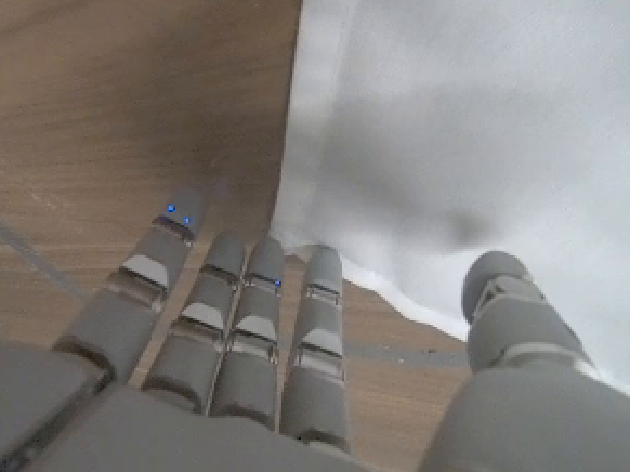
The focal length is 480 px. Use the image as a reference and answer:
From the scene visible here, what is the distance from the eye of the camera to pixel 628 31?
0.113 metres

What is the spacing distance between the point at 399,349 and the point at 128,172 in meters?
0.152

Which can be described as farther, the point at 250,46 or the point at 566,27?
the point at 250,46

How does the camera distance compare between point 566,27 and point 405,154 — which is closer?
point 566,27

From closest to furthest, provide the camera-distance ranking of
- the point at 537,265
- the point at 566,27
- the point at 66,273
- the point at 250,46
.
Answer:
1. the point at 566,27
2. the point at 250,46
3. the point at 537,265
4. the point at 66,273

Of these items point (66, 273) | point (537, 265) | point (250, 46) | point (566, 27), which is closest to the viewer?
point (566, 27)

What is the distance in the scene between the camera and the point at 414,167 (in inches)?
6.03

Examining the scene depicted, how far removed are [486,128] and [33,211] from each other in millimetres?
216

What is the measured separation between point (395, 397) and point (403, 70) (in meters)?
0.216

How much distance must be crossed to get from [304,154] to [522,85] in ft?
0.210

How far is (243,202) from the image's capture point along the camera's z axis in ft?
0.618

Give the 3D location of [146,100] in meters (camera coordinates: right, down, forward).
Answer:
(-0.056, -0.040, 0.162)

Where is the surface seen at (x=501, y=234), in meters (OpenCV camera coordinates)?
(0.060, 0.001, 0.164)

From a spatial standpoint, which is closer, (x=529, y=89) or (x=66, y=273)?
(x=529, y=89)

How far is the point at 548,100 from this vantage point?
0.418 feet

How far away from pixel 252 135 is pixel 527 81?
8.0 cm

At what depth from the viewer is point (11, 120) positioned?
7.41 inches

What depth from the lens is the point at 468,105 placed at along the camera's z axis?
13.3 centimetres

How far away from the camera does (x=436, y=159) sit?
149mm

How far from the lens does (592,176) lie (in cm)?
14.0

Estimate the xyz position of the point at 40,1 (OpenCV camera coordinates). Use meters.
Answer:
(-0.080, -0.062, 0.143)

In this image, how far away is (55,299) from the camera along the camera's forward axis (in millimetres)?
336

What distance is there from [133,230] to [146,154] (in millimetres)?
58
